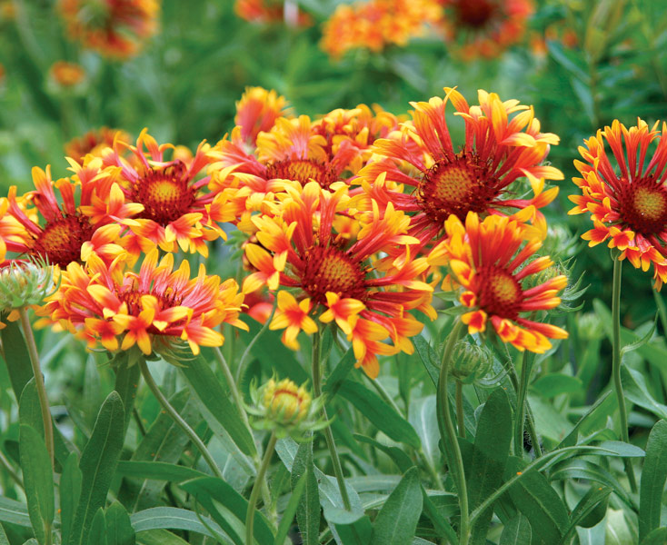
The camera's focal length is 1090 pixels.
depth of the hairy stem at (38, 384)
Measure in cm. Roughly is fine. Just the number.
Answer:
38
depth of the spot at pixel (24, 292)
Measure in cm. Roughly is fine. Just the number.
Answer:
36
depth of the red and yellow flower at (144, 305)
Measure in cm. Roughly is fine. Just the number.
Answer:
36
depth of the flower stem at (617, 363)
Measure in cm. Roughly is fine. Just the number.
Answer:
40
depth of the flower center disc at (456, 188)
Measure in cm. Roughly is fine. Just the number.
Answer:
38
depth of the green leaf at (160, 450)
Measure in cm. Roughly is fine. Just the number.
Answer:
43
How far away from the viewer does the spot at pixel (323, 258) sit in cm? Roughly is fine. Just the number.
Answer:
37
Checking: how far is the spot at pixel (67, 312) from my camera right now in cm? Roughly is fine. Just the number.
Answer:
37
